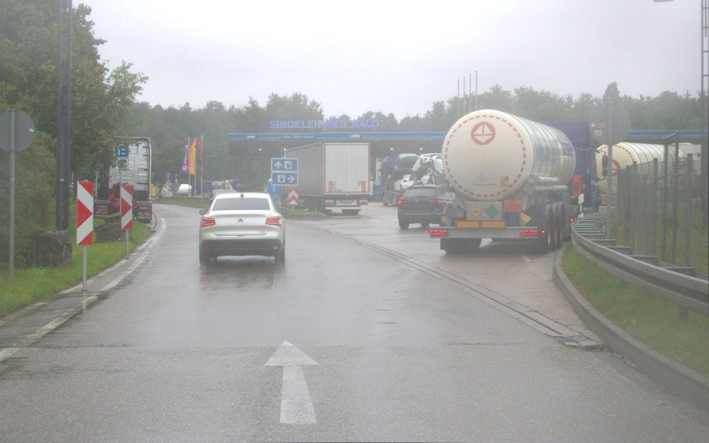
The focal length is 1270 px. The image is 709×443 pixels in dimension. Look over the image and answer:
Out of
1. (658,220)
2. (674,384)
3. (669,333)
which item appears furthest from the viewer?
(658,220)

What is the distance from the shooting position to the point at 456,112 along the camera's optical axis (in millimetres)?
28350

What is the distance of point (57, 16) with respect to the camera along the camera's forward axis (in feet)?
137

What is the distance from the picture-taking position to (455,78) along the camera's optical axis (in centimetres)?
2817

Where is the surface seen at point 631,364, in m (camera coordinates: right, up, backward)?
(2.53, -1.33, -11.48)

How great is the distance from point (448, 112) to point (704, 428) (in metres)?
20.2

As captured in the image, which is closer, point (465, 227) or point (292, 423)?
point (292, 423)

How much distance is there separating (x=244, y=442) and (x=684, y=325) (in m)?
6.42

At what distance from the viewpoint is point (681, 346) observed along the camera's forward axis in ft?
37.9

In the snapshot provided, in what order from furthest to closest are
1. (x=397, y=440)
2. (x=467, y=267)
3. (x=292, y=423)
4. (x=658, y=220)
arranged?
(x=467, y=267)
(x=658, y=220)
(x=292, y=423)
(x=397, y=440)

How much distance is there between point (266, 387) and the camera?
33.4 ft

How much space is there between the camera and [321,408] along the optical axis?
353 inches

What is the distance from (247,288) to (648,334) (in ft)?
44.8

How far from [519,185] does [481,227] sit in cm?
124

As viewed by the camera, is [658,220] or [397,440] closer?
[397,440]

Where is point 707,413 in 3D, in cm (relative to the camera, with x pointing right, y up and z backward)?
(248, -136, -885)

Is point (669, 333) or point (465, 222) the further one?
point (465, 222)

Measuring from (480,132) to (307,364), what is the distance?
17.4 metres

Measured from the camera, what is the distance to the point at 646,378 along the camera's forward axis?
10.7 metres

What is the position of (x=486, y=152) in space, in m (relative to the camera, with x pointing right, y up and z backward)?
(2.99, 1.42, -28.05)

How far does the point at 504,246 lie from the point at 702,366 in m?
17.6

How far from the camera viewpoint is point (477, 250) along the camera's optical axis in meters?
27.9

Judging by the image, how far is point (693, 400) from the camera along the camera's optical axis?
31.5 ft
